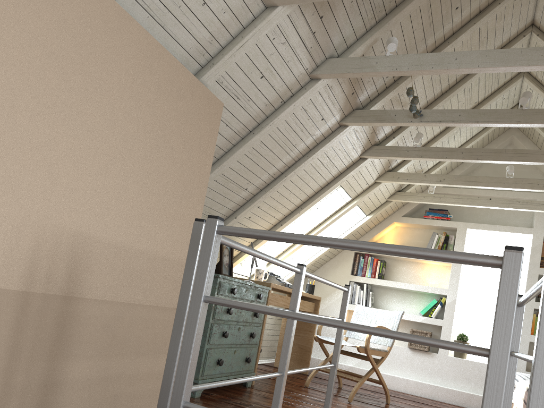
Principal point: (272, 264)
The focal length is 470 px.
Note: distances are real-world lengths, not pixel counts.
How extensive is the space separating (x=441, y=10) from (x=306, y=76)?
88 cm

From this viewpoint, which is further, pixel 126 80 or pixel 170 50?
pixel 170 50

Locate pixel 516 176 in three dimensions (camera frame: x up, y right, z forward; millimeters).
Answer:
(931, 2570, 4907)

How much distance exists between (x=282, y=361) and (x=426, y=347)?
3.33 m

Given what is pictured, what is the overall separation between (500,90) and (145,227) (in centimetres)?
339

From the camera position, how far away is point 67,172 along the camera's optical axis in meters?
1.48

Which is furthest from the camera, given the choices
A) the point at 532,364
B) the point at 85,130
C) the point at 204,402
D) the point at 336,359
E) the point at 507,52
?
the point at 204,402

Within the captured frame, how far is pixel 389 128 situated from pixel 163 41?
2.07 m

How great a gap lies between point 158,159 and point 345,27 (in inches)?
47.8

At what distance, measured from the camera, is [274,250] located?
14.5 ft

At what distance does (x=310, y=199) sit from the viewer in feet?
12.3

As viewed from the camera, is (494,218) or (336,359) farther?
(494,218)

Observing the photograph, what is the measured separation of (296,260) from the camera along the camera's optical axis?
5.00m

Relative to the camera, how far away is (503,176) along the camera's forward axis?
16.3ft

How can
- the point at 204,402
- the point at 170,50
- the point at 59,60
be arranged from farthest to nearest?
the point at 204,402 → the point at 170,50 → the point at 59,60

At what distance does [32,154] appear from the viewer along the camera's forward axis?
4.47ft

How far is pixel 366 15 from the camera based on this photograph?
2337mm

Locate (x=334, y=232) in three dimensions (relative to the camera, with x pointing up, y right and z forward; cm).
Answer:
(34, 66, 488)

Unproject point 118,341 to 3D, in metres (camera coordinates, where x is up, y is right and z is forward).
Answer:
(-0.30, -0.59, 1.80)

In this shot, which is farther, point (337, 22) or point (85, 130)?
point (337, 22)

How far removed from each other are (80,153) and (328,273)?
4.06 m

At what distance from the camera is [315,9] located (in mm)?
2136

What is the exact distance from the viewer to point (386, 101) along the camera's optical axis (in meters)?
3.04
